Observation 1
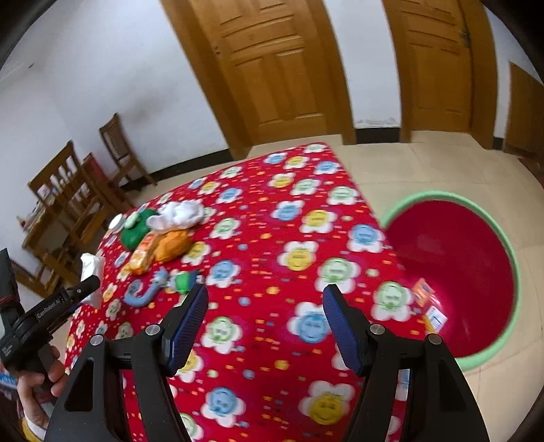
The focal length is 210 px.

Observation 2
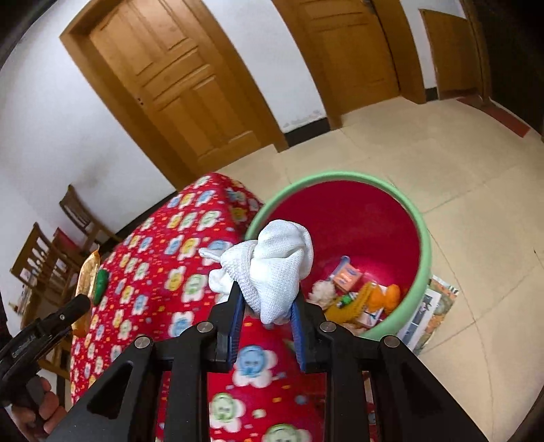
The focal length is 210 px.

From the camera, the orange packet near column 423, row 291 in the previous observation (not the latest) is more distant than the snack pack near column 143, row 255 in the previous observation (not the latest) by 0.06 m.
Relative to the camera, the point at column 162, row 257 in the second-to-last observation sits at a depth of 0.26 m.
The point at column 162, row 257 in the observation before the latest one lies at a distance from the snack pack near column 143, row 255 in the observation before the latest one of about 0.05 m.
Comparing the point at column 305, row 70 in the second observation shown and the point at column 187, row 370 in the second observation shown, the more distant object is the point at column 305, row 70 in the second observation shown.
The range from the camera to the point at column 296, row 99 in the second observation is 1.21 m.
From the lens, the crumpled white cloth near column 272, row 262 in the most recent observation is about 0.11 m away.
